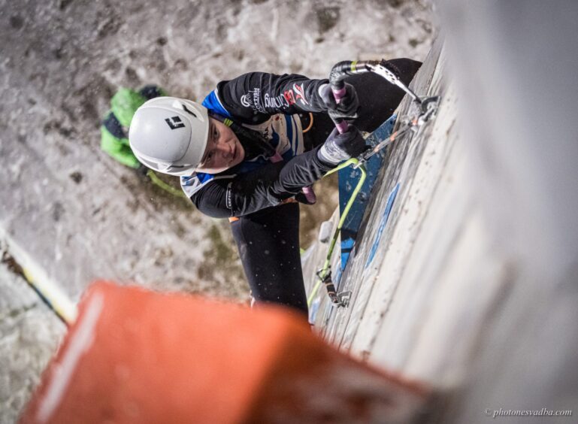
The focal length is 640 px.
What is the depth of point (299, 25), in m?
2.72
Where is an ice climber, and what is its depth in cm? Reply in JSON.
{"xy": [262, 158], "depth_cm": 201.6}
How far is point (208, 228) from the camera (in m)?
2.86
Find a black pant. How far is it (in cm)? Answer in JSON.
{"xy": [281, 221], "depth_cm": 215.9}
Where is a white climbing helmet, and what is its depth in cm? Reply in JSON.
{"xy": [170, 134], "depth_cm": 183.4}
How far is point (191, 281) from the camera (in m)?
2.83
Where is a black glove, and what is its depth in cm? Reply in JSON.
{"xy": [342, 146], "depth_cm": 169.1}
